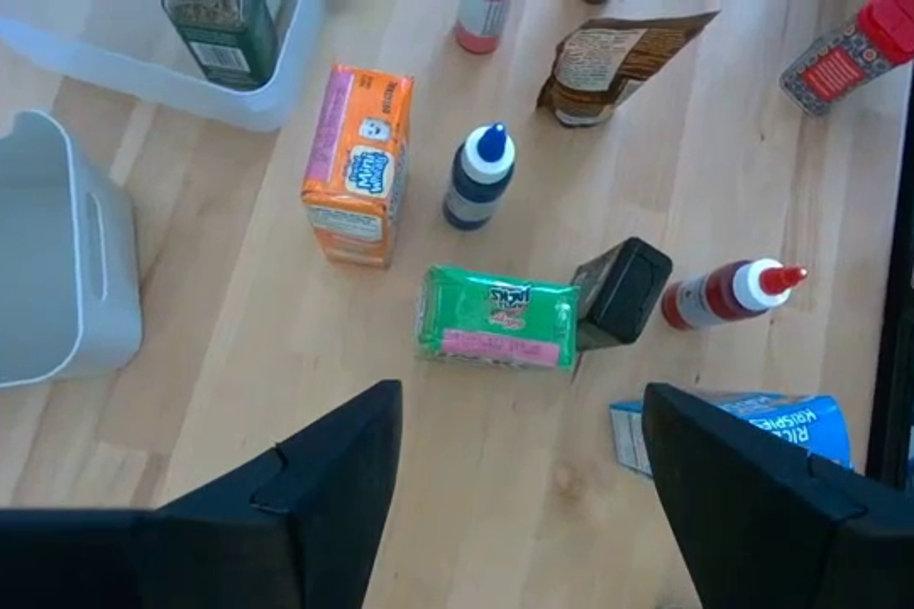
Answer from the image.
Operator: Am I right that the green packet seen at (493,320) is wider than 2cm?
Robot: Yes
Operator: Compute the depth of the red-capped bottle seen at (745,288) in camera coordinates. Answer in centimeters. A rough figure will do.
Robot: Roughly 30cm.
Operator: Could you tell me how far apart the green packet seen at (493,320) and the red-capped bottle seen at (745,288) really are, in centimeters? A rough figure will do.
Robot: Approximately 15cm.
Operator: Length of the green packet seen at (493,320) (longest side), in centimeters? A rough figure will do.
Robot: Roughly 7cm at its longest.
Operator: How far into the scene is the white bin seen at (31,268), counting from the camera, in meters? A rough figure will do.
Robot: Around 0.34m.
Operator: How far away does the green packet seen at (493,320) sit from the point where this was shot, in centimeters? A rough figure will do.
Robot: The depth is 25cm.
